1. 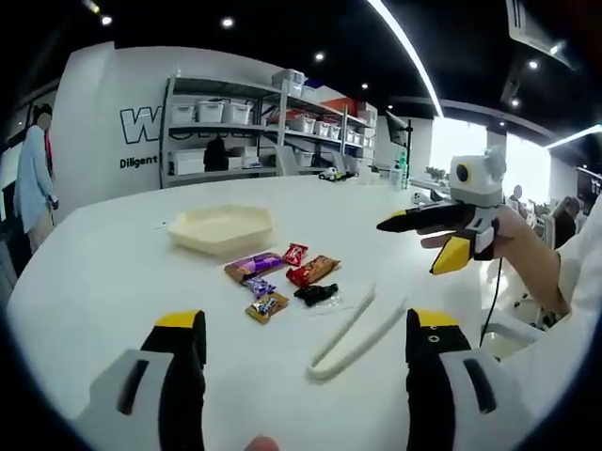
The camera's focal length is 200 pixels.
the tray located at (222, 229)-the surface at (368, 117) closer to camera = The tray located at (222, 229).
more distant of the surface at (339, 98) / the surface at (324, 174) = The surface at (339, 98).
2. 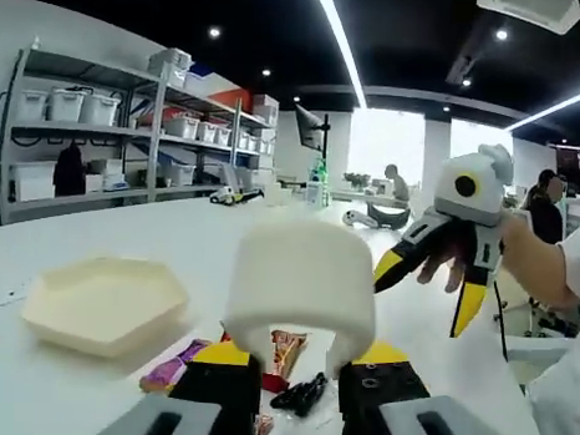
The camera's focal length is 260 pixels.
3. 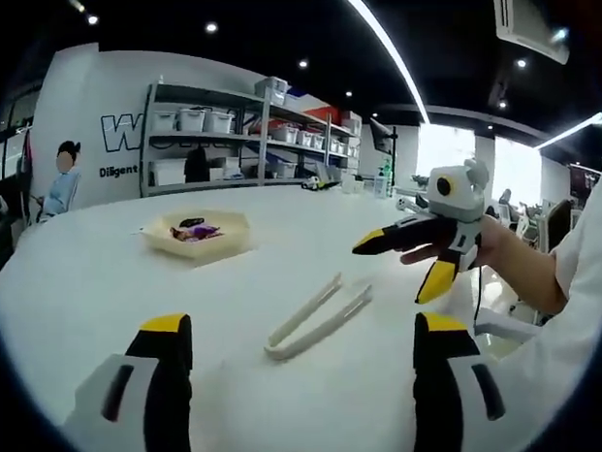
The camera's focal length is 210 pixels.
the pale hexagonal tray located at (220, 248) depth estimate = 1 foot.
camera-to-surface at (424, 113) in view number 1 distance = 13 feet.
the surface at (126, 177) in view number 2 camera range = 8 feet.
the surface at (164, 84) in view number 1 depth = 5 feet.
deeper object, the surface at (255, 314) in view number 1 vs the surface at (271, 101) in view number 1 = The surface at (271, 101) in view number 1.
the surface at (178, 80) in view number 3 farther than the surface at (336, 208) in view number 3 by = 3 feet.
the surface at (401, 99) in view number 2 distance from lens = 15 feet.
